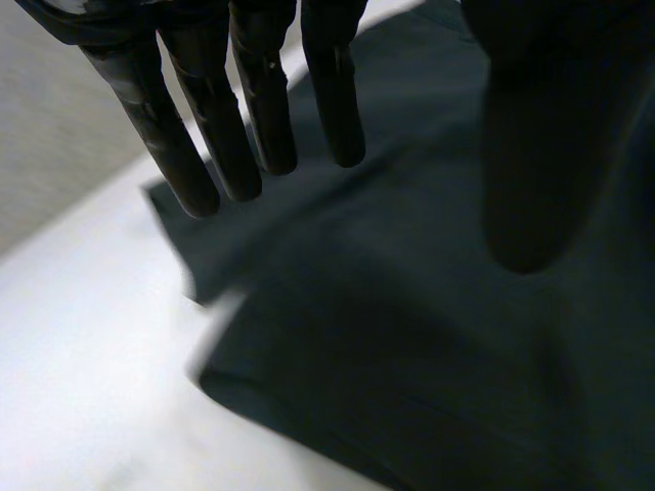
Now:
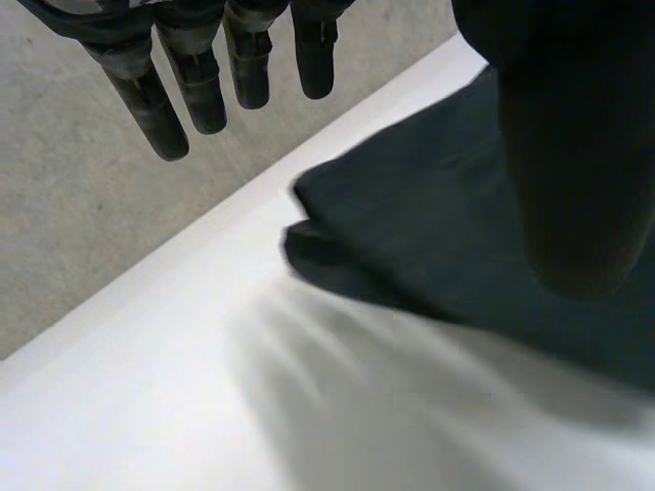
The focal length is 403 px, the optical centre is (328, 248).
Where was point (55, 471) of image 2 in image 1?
[66, 345]
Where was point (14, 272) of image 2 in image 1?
out of view
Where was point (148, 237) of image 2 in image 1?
[114, 160]
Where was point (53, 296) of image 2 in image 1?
[26, 213]
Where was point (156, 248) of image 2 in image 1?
[122, 170]
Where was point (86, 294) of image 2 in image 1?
[58, 212]
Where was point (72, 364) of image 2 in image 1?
[58, 272]
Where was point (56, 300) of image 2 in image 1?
[30, 217]
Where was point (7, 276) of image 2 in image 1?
out of view
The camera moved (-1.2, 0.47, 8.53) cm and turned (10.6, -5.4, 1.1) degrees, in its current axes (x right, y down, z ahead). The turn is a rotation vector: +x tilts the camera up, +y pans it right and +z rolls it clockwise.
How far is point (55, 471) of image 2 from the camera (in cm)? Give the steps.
Same point in image 1: (66, 345)
Lens distortion: small
Without the rotation = (66, 345) rotated by (-10.6, 5.4, -1.1) degrees = (105, 425)
Disparity in x = 105 - 55 = 50 px
Pixels from centre = 105 - 328 = -223 px
Depth = (focal length × move right - pixels from centre × move ahead) / disparity = (403 × (-1.2) - (-223) × 8.53) / 50 = (-483.6 - (-1902.19)) / 50 = 1418.59 / 50 = 28.4 cm
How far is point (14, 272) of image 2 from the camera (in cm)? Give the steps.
Same point in image 1: out of view, so can't triangulate
Estimated depth ≈ 56.6 cm
